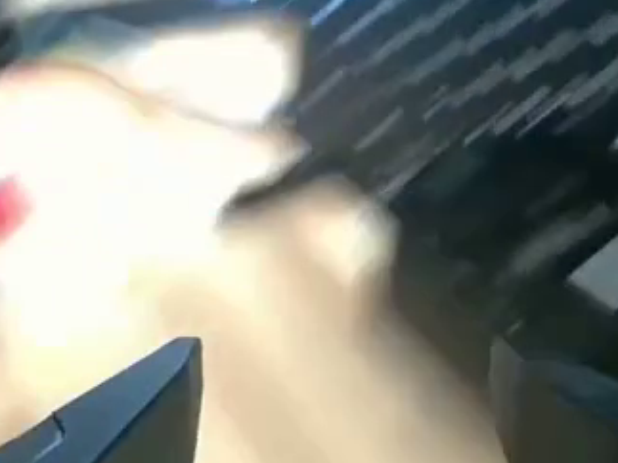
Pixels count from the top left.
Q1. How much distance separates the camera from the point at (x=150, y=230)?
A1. 38.8 centimetres

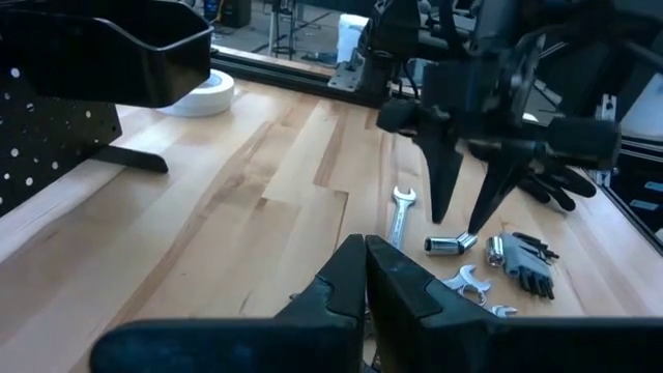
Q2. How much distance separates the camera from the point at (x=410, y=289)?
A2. 6.9 centimetres

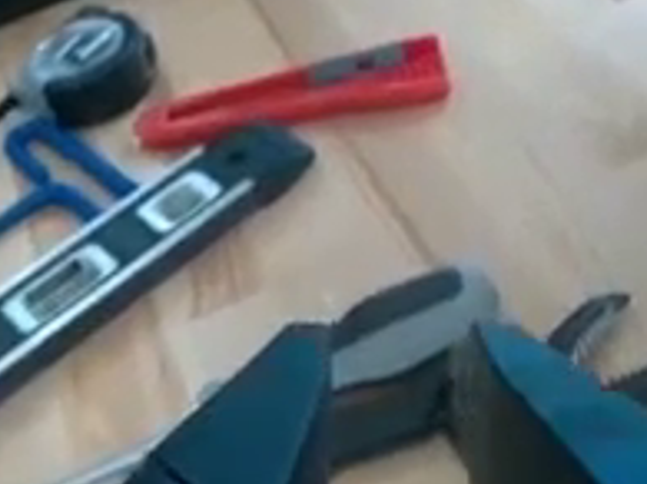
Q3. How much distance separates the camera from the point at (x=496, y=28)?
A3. 49.5 centimetres

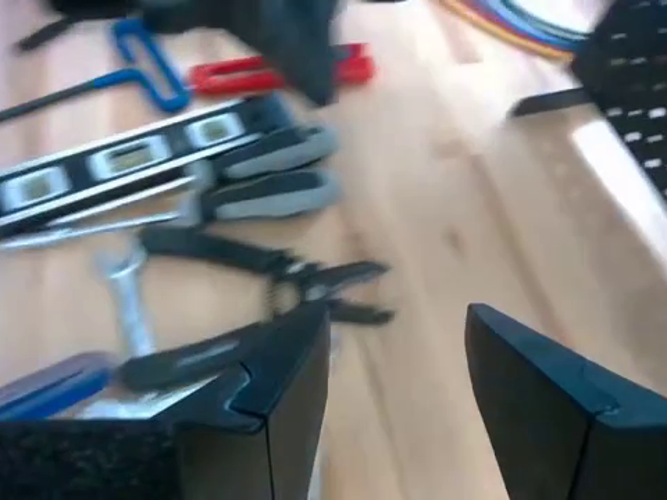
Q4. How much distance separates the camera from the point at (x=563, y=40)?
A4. 40.4 centimetres

